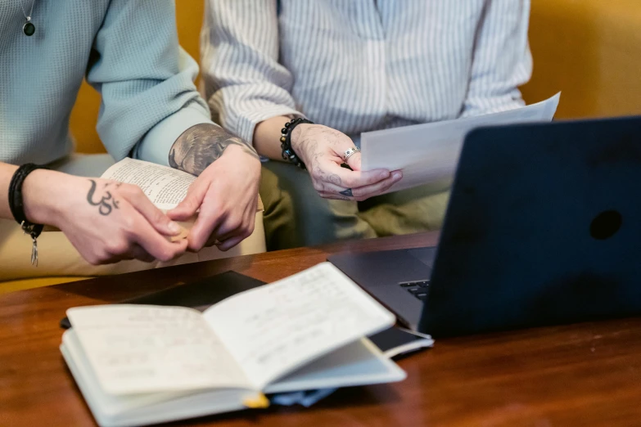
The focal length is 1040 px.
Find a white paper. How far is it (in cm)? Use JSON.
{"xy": [436, 143], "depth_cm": 108.4}
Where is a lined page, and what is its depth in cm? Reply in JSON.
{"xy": [295, 321], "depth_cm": 90.0}
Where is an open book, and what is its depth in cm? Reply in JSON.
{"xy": [155, 185], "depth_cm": 120.4}
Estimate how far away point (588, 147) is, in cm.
92.0
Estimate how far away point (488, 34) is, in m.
1.61
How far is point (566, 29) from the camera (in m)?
1.78
